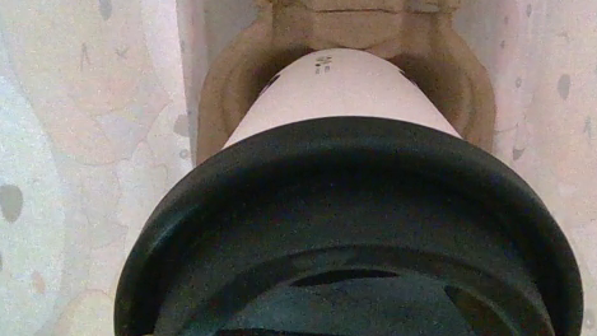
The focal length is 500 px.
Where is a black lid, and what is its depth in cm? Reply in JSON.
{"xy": [353, 288], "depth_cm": 6.8}
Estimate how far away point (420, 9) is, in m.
0.18
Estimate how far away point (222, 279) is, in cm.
6.7
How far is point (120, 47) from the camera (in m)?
0.14
